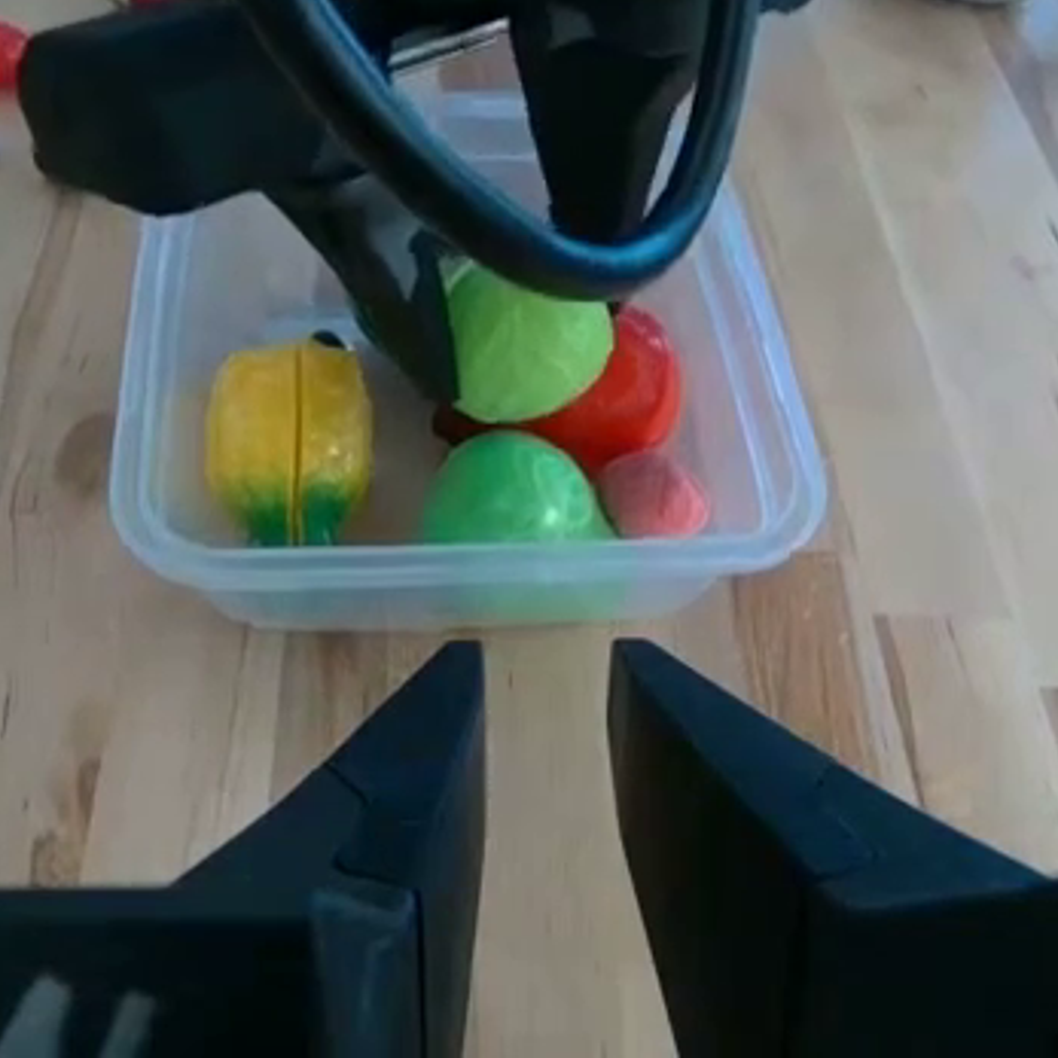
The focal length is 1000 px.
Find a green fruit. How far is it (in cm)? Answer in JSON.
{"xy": [532, 339], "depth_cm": 25.5}
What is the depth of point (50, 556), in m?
0.291
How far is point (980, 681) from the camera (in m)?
0.298
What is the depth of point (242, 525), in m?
0.278
